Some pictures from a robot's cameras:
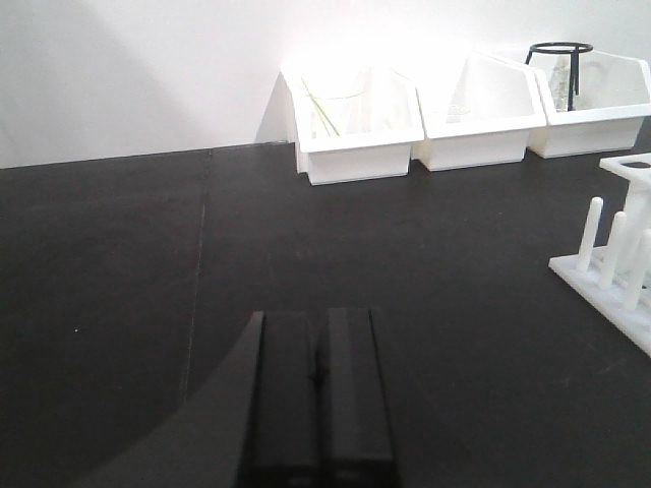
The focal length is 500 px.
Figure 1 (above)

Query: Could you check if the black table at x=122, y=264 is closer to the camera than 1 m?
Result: Yes.
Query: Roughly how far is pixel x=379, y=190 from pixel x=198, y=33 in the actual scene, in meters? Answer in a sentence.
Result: Between pixel x=379, y=190 and pixel x=198, y=33, the distance is 0.375 m.
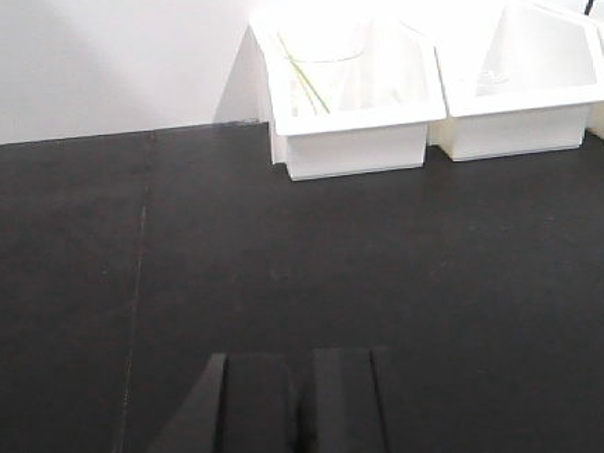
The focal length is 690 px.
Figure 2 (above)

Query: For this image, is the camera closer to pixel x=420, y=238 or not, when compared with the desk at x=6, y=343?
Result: No.
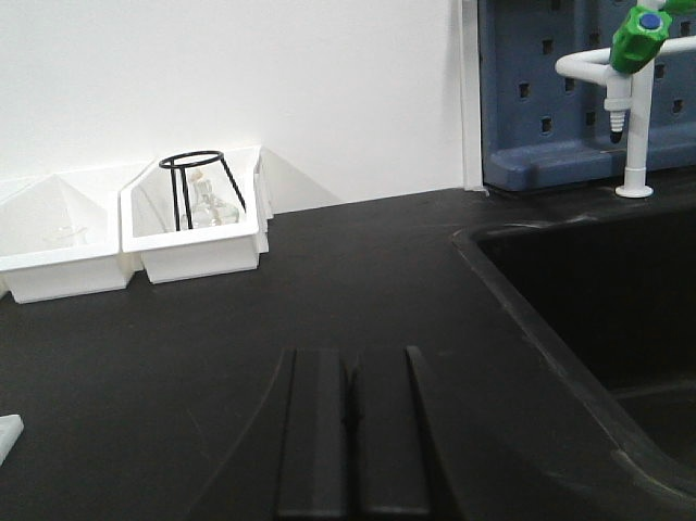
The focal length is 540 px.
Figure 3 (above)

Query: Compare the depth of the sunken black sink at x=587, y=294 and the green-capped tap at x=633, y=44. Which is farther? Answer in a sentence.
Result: Comparing how far the sunken black sink at x=587, y=294 and the green-capped tap at x=633, y=44 are from the camera, the farther is the sunken black sink.
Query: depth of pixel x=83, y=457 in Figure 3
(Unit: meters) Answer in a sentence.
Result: The image puts pixel x=83, y=457 in Figure 3 at a depth of 0.391 m.
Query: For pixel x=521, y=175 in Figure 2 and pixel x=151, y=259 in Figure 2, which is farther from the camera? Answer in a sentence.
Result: Given pixel x=521, y=175 in Figure 2 and pixel x=151, y=259 in Figure 2, the farther one from the lens is pixel x=521, y=175 in Figure 2.
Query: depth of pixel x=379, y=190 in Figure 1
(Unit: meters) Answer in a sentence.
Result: The distance from the camera to pixel x=379, y=190 in Figure 1 is 0.631 m.
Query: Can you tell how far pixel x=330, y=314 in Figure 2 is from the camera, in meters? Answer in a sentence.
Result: The distance between the lens and pixel x=330, y=314 in Figure 2 is 0.454 m.
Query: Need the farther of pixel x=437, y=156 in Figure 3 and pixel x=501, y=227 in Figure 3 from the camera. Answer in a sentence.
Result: Between pixel x=501, y=227 in Figure 3 and pixel x=437, y=156 in Figure 3, the one that lies farther from the camera is pixel x=437, y=156 in Figure 3.
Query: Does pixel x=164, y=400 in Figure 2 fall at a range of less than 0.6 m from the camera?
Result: Yes.
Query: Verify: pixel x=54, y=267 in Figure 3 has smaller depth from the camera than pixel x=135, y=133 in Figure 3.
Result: Yes.
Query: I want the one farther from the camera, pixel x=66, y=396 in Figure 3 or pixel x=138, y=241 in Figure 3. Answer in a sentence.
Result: Between pixel x=66, y=396 in Figure 3 and pixel x=138, y=241 in Figure 3, the greater distance from the camera belongs to pixel x=138, y=241 in Figure 3.
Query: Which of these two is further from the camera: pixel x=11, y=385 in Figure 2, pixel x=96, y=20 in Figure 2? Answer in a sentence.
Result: As for pixel x=11, y=385 in Figure 2 and pixel x=96, y=20 in Figure 2, the farther away is pixel x=96, y=20 in Figure 2.
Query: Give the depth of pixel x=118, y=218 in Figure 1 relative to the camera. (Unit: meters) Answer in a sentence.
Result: Looking through the camera, pixel x=118, y=218 in Figure 1 is about 0.611 m away.
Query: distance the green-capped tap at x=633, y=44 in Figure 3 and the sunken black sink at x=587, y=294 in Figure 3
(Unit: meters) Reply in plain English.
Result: Straight-line distance, the green-capped tap at x=633, y=44 in Figure 3 to the sunken black sink at x=587, y=294 in Figure 3: 0.346 m.
